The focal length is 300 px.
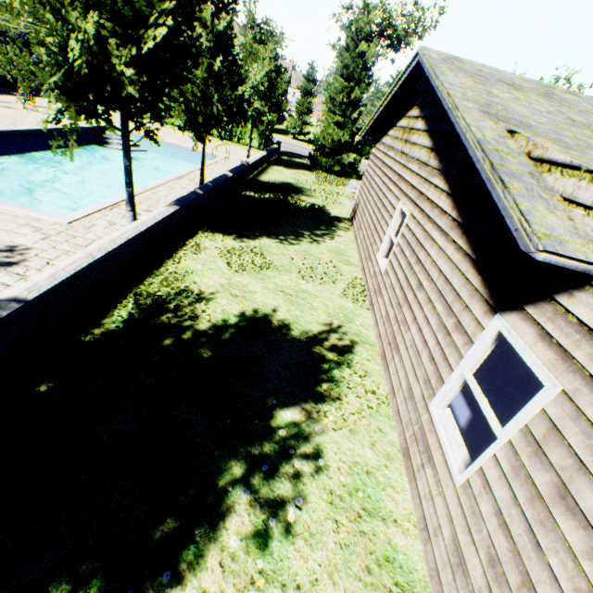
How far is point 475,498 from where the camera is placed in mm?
2885

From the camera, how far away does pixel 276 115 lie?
2330cm

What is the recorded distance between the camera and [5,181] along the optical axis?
13648 millimetres

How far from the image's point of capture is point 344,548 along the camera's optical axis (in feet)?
10.8

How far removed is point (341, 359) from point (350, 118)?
2261 cm

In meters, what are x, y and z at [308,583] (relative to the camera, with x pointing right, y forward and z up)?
(0.12, 2.98, -2.88)

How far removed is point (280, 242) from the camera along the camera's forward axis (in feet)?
33.1

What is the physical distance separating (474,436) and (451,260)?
3079mm

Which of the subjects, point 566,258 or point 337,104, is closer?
point 566,258

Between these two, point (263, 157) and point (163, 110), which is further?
point (263, 157)

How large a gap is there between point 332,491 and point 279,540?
0.86 m

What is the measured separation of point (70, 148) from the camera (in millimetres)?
6551

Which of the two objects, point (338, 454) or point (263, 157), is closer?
point (338, 454)

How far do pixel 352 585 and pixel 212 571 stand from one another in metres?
1.43

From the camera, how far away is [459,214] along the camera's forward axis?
452 centimetres

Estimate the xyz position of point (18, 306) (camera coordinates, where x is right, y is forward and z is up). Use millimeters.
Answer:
(-3780, 4039, -133)

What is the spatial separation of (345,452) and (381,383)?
173cm

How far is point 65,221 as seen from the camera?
25.1 ft

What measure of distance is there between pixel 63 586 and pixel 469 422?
5.78m

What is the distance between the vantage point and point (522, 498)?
7.97ft

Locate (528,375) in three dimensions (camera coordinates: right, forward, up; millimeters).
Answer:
(5449, 6961, -1860)

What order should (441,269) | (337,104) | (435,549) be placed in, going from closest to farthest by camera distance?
1. (435,549)
2. (441,269)
3. (337,104)

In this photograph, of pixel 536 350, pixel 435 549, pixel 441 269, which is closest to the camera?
pixel 536 350
